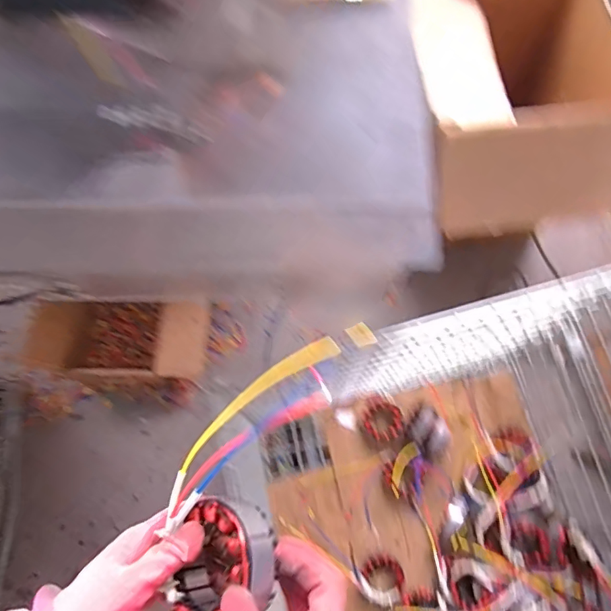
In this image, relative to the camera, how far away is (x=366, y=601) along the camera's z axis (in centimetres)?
93.1

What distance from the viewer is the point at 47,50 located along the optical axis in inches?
24.89

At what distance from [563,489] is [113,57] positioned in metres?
1.021

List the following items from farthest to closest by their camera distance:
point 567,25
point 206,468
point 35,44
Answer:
1. point 567,25
2. point 35,44
3. point 206,468

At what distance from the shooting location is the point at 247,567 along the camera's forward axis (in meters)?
0.323

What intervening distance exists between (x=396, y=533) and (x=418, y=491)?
3.57 inches

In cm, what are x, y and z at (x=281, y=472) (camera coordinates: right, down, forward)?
(-5.1, 35.4, 105.0)

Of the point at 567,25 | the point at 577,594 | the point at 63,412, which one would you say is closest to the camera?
the point at 577,594

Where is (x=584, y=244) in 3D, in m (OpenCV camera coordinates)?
(0.718, -0.157, 1.279)

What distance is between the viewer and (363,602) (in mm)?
932

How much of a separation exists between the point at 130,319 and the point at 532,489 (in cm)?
98.5

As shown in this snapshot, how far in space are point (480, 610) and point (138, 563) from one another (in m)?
0.765

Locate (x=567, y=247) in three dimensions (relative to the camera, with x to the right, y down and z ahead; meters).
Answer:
(0.680, -0.152, 1.291)

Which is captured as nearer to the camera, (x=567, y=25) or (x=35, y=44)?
(x=35, y=44)

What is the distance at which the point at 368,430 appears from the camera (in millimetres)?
1042

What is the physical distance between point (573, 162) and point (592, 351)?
341mm

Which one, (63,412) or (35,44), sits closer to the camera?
(35,44)

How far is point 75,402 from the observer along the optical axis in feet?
4.112

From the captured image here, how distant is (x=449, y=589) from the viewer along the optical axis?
91.4 centimetres

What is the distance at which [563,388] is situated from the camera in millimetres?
942

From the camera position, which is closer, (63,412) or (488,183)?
(488,183)

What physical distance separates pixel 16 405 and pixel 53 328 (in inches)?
8.22

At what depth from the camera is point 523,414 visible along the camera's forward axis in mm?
1047
